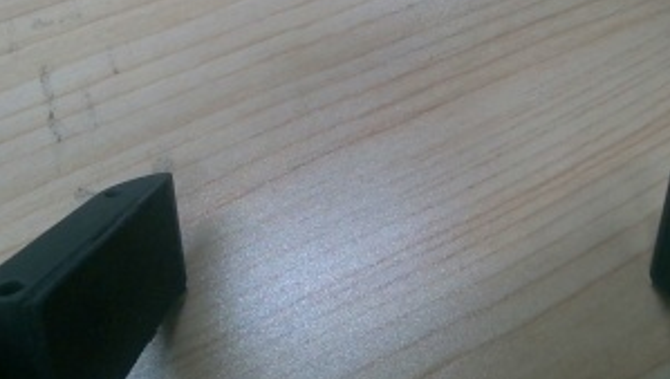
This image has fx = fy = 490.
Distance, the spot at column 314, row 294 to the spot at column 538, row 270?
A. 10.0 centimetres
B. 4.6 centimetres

B

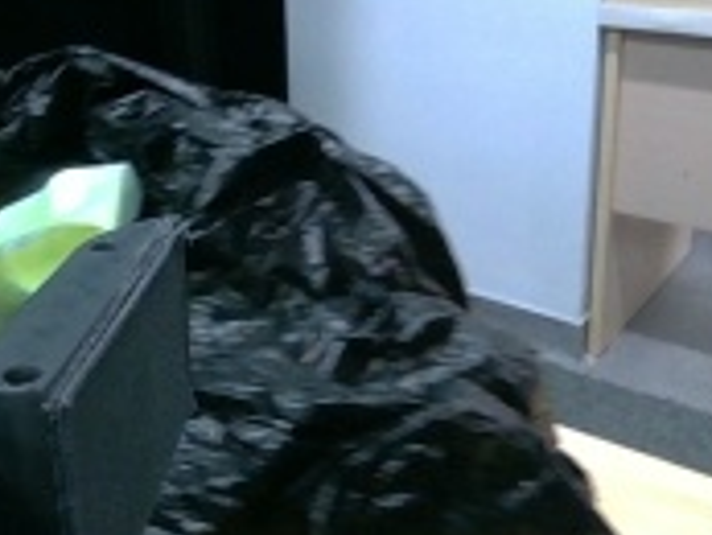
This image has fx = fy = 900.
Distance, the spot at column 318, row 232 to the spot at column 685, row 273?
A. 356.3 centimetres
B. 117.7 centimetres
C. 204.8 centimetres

C

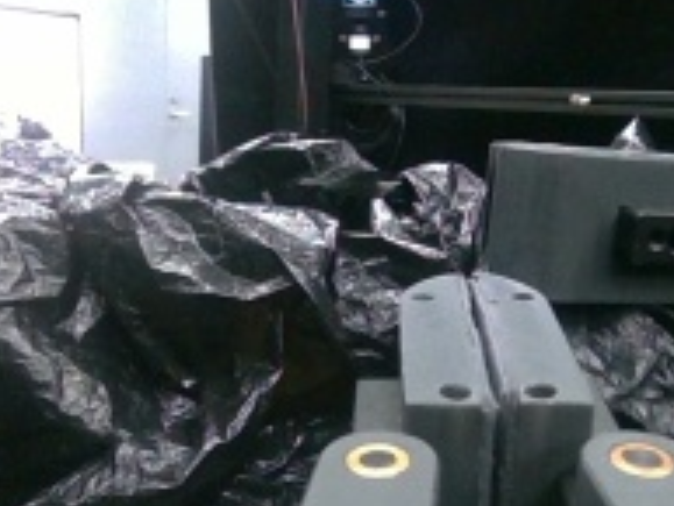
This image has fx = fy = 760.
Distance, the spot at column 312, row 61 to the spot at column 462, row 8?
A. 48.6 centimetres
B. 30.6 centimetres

B

